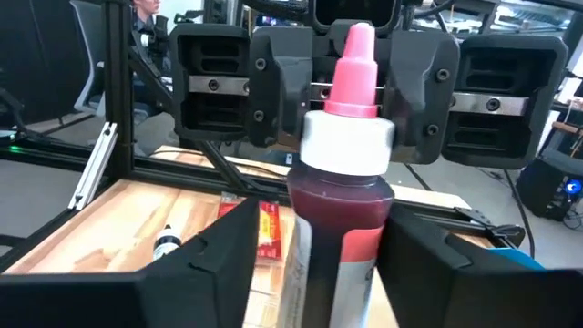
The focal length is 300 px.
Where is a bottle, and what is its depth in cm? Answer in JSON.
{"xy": [341, 192], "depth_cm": 7.5}
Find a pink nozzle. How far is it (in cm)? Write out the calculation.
Location: (352, 92)
Endpoints: (335, 70), (376, 70)
Size in pixels = 376 − 335 = 41 px
Physical size ≈ 1.1 cm
Depth = focal length × physical size ÷ size in pixels = 300 × 1.1 ÷ 41 = 8.0 cm
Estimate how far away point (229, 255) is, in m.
0.07
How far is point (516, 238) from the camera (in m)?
0.57
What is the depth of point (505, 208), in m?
2.82
